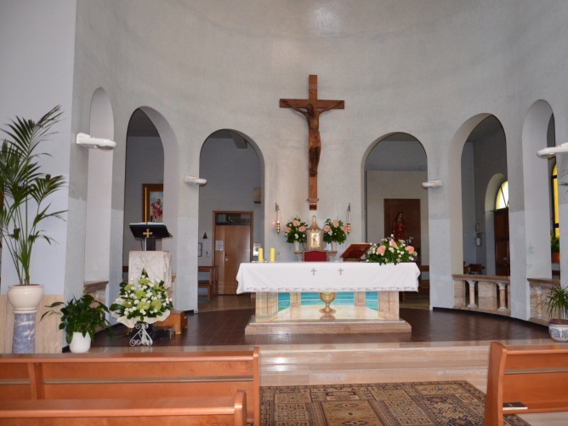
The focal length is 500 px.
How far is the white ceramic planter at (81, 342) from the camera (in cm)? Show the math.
Endpoints: (69, 344), (91, 344)
Physical size ≈ 27.5 cm
Size in pixels = 91 − 69 = 22 px
Distance from the camera = focal length × physical size ÷ size in pixels = 500 × 27.5 ÷ 22 = 625.0 cm
